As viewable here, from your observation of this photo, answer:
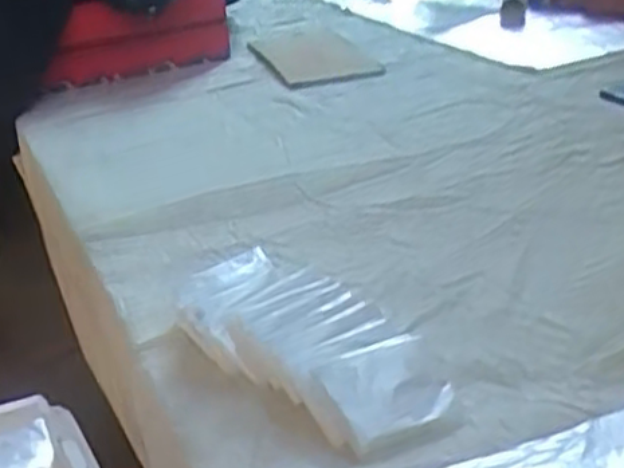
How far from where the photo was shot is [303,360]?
1.934 ft

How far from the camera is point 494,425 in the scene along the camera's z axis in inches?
22.75

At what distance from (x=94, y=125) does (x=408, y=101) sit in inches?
14.73

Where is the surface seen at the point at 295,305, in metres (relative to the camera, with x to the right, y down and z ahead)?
(-0.011, 0.050, 0.640)

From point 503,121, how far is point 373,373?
48.3 centimetres

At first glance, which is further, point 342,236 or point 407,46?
point 407,46

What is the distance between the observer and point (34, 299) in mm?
1605

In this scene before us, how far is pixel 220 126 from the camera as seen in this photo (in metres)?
1.004

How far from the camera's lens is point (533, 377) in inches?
24.38

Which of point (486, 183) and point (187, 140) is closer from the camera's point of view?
point (486, 183)

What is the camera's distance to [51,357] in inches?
61.54

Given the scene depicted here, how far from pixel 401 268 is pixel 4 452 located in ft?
1.133

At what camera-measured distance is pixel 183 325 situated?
2.172 feet

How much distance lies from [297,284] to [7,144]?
0.665 meters

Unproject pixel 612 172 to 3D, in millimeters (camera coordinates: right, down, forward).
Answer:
(273, -56, 870)

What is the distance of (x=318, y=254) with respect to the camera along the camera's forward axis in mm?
777

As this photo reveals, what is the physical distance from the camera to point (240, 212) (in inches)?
33.61

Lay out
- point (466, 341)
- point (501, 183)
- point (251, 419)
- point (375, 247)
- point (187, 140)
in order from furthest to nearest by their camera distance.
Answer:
point (187, 140)
point (501, 183)
point (375, 247)
point (466, 341)
point (251, 419)

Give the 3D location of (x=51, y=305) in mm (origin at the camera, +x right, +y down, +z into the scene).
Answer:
(-461, 126, 1588)

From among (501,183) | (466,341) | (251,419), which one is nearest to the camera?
(251,419)

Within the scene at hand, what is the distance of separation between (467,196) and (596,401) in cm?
29.4

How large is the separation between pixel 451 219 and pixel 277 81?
43.7 centimetres
